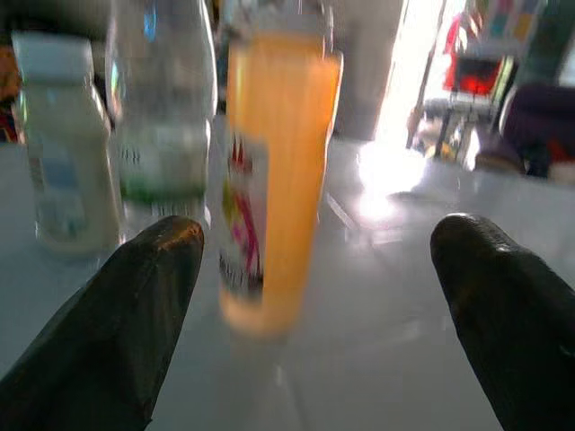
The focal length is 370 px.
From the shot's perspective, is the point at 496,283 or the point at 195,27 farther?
the point at 195,27

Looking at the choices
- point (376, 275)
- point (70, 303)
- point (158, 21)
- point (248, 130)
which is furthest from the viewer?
point (376, 275)

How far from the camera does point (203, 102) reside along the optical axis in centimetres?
20.3

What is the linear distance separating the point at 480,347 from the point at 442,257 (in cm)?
2.5

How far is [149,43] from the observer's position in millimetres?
195

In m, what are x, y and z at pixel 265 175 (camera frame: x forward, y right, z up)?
(0.164, -0.009, 0.016)

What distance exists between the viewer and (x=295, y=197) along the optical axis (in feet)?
0.561

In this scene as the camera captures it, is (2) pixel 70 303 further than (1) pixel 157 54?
No

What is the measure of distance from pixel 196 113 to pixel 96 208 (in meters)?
0.093

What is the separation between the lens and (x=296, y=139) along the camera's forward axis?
159mm

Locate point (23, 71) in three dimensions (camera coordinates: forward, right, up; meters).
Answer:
(0.212, -0.153, 0.082)

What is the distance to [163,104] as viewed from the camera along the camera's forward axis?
0.202m

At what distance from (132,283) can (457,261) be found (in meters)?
0.073

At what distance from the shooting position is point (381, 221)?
386 mm

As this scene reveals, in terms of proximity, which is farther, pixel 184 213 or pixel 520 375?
pixel 184 213

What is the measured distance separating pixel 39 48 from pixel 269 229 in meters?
0.166

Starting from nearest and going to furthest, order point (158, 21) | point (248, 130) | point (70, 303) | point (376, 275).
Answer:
1. point (70, 303)
2. point (248, 130)
3. point (158, 21)
4. point (376, 275)

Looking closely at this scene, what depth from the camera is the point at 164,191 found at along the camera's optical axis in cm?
21.4

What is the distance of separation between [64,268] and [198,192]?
4.14 inches

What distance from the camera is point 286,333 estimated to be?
21.2 cm

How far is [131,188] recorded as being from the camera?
0.224 metres

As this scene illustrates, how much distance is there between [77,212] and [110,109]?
6.9 centimetres

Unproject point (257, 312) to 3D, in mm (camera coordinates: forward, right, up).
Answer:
(188, -15, -51)
